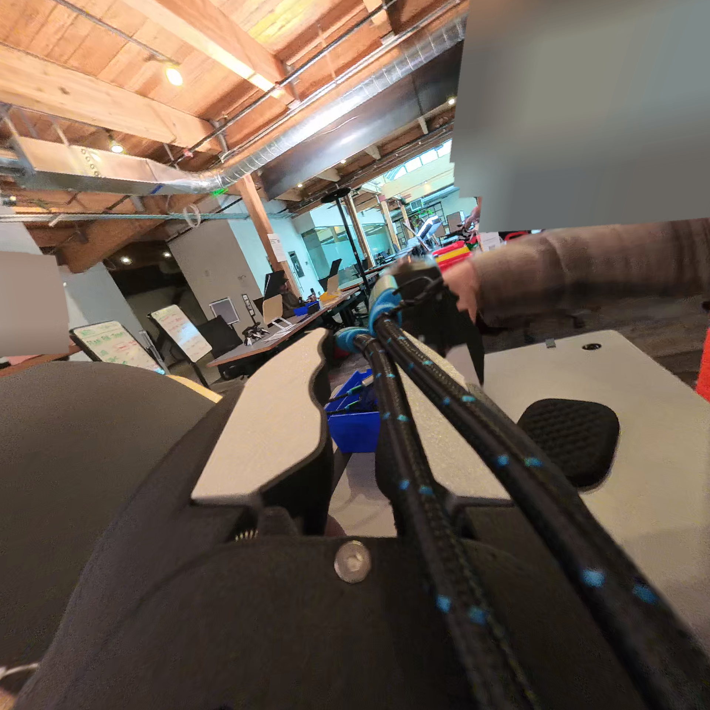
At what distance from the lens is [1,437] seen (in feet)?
1.02

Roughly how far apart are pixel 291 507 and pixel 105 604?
3.3cm

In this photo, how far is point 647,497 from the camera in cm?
34.2

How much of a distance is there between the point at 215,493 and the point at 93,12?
12.844 feet

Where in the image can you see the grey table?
(557, 368)

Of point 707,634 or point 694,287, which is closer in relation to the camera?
point 707,634

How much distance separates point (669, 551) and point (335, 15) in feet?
15.39

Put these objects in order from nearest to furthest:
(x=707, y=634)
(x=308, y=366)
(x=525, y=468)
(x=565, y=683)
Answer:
(x=565, y=683), (x=525, y=468), (x=308, y=366), (x=707, y=634)

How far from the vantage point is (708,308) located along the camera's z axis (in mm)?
1943

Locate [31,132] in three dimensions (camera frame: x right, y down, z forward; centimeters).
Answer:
(-302.2, -208.1, 278.7)

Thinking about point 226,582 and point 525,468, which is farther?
point 525,468

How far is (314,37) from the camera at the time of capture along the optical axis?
327.0cm

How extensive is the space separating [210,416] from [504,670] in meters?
0.08

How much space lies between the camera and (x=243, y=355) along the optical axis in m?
2.47

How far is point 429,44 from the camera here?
287.9 centimetres

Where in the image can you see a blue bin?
(353,426)

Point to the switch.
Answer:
(415,280)

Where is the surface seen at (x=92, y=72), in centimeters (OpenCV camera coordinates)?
(-238.0, -256.4, 270.2)

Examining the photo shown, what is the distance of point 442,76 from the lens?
132.94 inches

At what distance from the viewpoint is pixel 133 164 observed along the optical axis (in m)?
3.14
